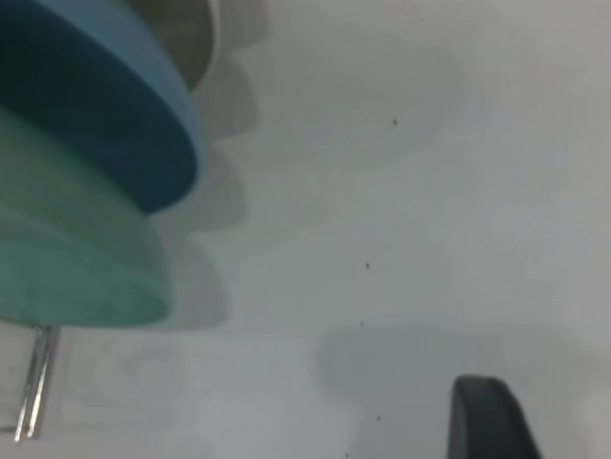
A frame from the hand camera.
Checking: how far is pixel (x=555, y=176) from my camera right now (cm)? A rough figure will do. -> 32 cm
How far off is pixel (x=124, y=360) from pixel (x=401, y=193) (cm)? A rough figure will do. -> 13 cm
How far does pixel (x=401, y=193) lie from the point of view of this shot (cm)? A rough figure will do. -> 32 cm
What's the depth to pixel (x=343, y=9) (cm)? A rough figure will do. -> 33 cm
